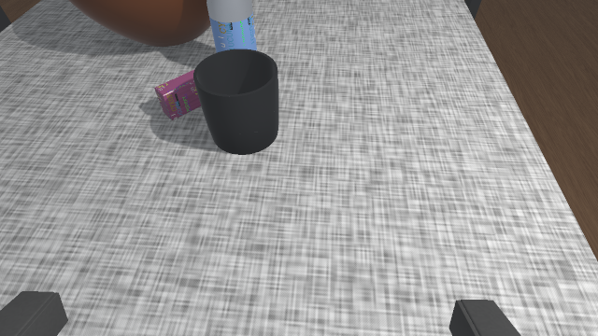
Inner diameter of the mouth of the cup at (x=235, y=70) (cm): 6.6
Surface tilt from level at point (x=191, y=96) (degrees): 90
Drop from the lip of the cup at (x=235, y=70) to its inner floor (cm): 6.6
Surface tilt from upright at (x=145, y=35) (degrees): 40
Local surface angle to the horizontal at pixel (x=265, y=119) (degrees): 88
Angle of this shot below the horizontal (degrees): 49
